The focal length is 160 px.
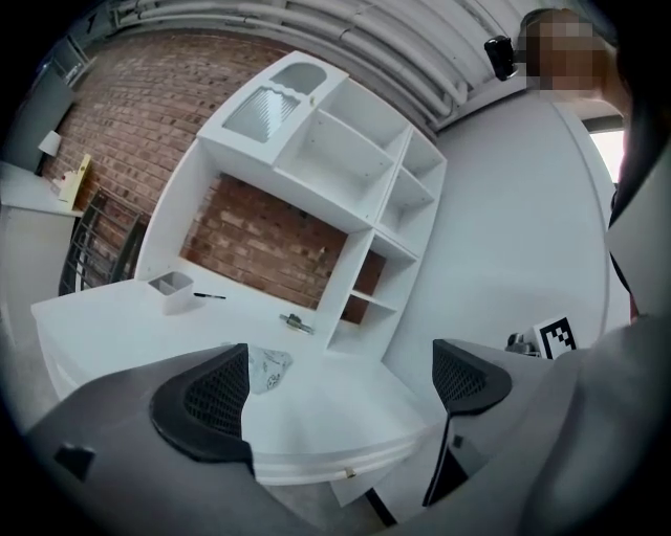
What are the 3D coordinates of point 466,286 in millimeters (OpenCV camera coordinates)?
(591, 90, 627)

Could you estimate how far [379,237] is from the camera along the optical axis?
609 mm

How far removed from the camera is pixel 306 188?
489 millimetres

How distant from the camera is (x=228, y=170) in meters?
0.531

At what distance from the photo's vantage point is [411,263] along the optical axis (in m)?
0.712

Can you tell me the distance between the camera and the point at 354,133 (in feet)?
1.719

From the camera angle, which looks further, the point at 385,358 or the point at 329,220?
the point at 385,358

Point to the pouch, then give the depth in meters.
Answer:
(268,370), 0.281 meters

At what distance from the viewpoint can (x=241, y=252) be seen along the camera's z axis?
2.276 feet

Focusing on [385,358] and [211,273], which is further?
[385,358]

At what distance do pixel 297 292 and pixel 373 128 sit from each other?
1020mm

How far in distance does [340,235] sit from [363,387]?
72.4 centimetres

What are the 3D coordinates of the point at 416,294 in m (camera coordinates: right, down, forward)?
(0.439, 0.158, 0.849)

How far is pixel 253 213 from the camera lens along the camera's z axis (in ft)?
2.282

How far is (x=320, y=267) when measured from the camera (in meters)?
0.851

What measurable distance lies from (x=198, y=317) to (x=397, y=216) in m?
1.057

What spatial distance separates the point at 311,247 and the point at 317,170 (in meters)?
0.401
